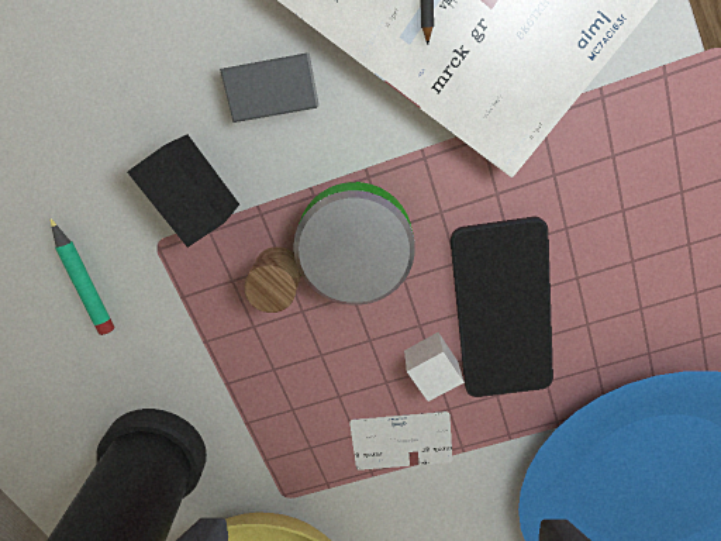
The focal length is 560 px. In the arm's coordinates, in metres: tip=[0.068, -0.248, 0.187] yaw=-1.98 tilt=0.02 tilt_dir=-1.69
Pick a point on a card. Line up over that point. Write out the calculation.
Card: pixel (402, 440)
Where the gripper would land: (372, 199)
Error right in the image ≈ 0.022 m
Error up in the image ≈ -0.224 m
Image right, in the arm's axes = (cos(yaw), sin(yaw)) = (cos(-1.98), sin(-1.98)) = (-0.398, -0.917)
Image up, in the arm's axes = (-sin(yaw), cos(yaw)) = (0.917, -0.398)
Move = error right × image right + error up × image up = 0.022 × (-0.398, -0.917) + (-0.224) × (0.917, -0.398) = (-0.214, 0.069) m
New position = tip + move = (0.068, -0.248) + (-0.214, 0.069) = (-0.146, -0.179) m
Length of the move = √((-0.214)² + 0.069²) = 0.225 m
Lined up already (within 0.02 m)? 0.225 ≥ 0.02, so no
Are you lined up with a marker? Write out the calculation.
Marker: pixel (82, 281)
Where the gripper would land: (372, 199)
Error right in the image ≈ -0.221 m
Error up in the image ≈ -0.064 m
Image right, in the arm's axes = (cos(yaw), sin(yaw)) = (cos(-1.98), sin(-1.98)) = (-0.398, -0.917)
Image up, in the arm's axes = (-sin(yaw), cos(yaw)) = (0.917, -0.398)
Move = error right × image right + error up × image up = -0.221 × (-0.398, -0.917) + (-0.064) × (0.917, -0.398) = (0.029, 0.228) m
New position = tip + move = (0.068, -0.248) + (0.029, 0.228) = (0.097, -0.020) m
Length of the move = √(0.029² + 0.228²) = 0.230 m
Lined up (within 0.02 m)? 0.230 ≥ 0.02, so no
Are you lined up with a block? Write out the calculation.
Block: pixel (271, 88)
Where the gripper would land: (372, 199)
Error right in the image ≈ -0.064 m
Error up in the image ≈ 0.072 m
Image right, in the arm's axes = (cos(yaw), sin(yaw)) = (cos(-1.98), sin(-1.98)) = (-0.398, -0.917)
Image up, in the arm's axes = (-sin(yaw), cos(yaw)) = (0.917, -0.398)
Move = error right × image right + error up × image up = -0.064 × (-0.398, -0.917) + 0.072 × (0.917, -0.398) = (0.091, 0.030) m
New position = tip + move = (0.068, -0.248) + (0.091, 0.030) = (0.159, -0.218) m
Length of the move = √(0.091² + 0.030²) = 0.096 m
Lined up (within 0.02 m)? 0.096 ≥ 0.02, so no
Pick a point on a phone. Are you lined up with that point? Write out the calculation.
Phone: pixel (503, 306)
Where the gripper would land: (372, 199)
Error right in the image ≈ 0.099 m
Error up in the image ≈ -0.093 m
Image right, in the arm's axes = (cos(yaw), sin(yaw)) = (cos(-1.98), sin(-1.98)) = (-0.398, -0.917)
Image up, in the arm's axes = (-sin(yaw), cos(yaw)) = (0.917, -0.398)
Move = error right × image right + error up × image up = 0.099 × (-0.398, -0.917) + (-0.093) × (0.917, -0.398) = (-0.125, -0.054) m
New position = tip + move = (0.068, -0.248) + (-0.125, -0.054) = (-0.057, -0.302) m
Length of the move = √((-0.125)² + (-0.054)²) = 0.136 m
Lined up (within 0.02 m)? 0.136 ≥ 0.02, so no
